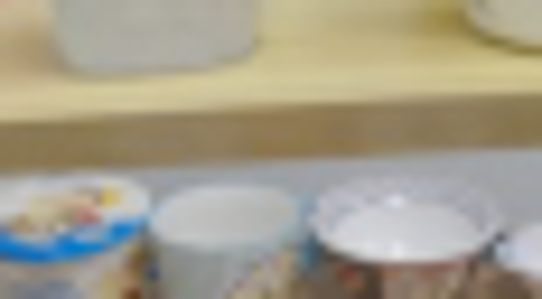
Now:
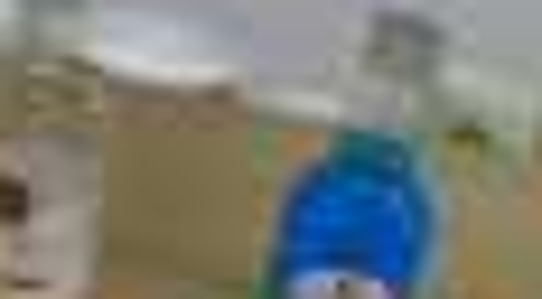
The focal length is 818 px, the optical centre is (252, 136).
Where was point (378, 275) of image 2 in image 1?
out of view
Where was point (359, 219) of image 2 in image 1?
out of view
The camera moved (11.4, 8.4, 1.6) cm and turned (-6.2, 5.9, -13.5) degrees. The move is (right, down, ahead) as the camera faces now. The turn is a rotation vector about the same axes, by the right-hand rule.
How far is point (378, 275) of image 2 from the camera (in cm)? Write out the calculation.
Same point in image 1: out of view, so can't triangulate
Depth by eye ≈ 20.1 cm
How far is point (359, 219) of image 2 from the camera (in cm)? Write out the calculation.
Same point in image 1: out of view, so can't triangulate
Depth by eye ≈ 19.7 cm
